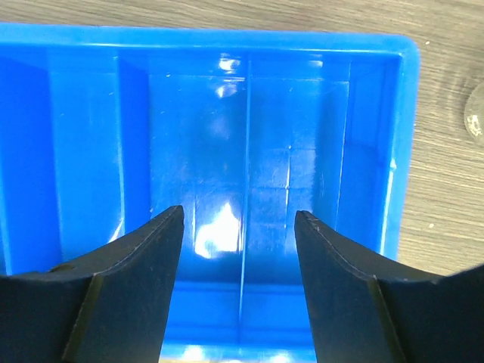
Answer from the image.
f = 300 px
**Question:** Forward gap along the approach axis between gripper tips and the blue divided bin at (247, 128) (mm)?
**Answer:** 106 millimetres

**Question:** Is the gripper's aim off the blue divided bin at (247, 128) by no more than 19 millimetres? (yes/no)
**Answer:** No

